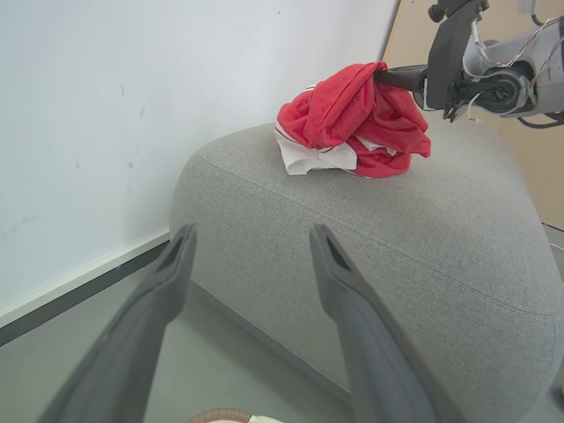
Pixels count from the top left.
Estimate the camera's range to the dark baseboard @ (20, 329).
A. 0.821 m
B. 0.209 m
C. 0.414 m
C

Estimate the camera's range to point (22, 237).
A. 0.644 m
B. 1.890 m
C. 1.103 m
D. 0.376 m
D

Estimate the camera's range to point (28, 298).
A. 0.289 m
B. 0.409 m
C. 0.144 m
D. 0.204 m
B

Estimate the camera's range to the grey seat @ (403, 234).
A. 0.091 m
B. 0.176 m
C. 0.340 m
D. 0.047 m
C

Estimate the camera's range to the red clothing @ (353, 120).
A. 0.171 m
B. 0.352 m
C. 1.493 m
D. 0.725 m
B

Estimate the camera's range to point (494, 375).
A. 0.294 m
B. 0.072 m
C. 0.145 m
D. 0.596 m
A

